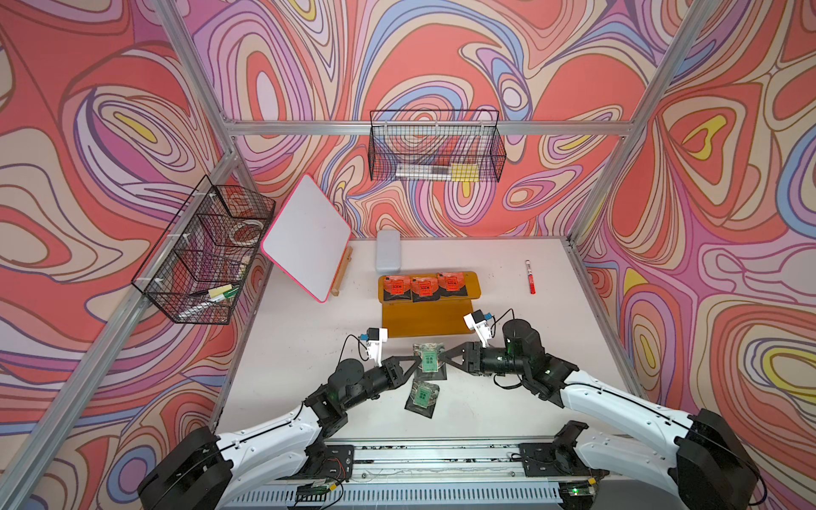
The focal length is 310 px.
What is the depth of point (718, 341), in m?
0.675
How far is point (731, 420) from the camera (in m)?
0.651
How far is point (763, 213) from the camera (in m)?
0.591
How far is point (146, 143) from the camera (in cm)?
65.7
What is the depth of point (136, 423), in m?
0.632
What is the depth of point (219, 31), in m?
0.741
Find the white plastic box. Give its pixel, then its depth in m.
(388, 246), 1.183 m
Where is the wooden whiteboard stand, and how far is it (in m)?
(340, 276), 1.050 m
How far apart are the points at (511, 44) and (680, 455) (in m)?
0.898
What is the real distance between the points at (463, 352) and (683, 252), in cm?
59.0
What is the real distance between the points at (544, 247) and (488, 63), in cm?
68.7
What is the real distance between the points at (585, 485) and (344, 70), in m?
1.184
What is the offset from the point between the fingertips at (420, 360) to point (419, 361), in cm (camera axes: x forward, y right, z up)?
-0.6, -0.3, 0.0
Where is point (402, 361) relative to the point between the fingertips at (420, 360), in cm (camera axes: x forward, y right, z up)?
-2.8, -4.3, 0.6
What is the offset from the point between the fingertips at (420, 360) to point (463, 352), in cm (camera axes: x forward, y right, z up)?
-5.4, 9.7, 3.2
